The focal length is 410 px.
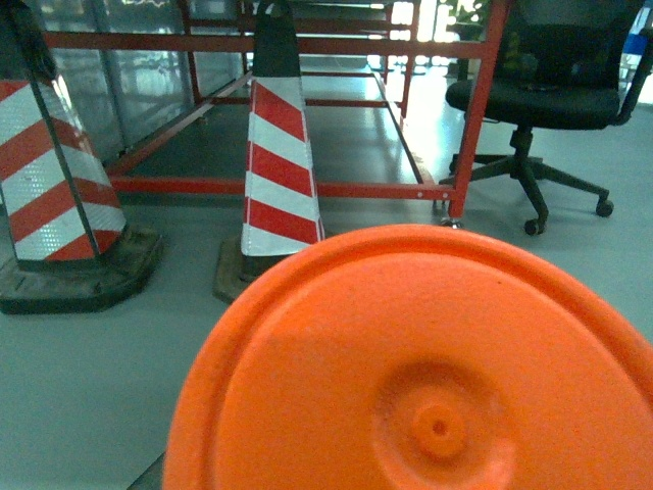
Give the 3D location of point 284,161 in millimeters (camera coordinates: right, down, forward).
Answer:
(-116, -216, 962)

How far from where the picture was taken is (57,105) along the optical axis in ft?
2.981

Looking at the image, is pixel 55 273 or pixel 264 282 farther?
pixel 55 273

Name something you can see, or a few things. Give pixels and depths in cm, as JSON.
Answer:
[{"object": "capacitor", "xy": [428, 378], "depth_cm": 8.0}]

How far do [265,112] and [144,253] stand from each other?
0.521 m

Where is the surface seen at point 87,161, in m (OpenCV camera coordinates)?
(-0.595, -0.225, 0.995)

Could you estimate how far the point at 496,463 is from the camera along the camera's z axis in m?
0.074

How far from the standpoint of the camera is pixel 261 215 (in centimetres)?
100.4

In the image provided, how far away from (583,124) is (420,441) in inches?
54.32

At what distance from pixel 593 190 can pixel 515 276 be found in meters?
1.754

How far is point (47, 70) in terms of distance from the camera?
2.901 ft

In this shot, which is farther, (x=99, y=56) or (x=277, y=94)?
(x=99, y=56)

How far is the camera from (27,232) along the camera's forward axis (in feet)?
3.164

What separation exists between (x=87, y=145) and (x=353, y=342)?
3.752 feet

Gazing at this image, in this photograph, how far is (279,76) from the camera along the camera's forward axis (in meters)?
0.889

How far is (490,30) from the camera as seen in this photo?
1081mm

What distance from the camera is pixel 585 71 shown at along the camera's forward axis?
1487mm

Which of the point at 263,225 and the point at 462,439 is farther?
the point at 263,225
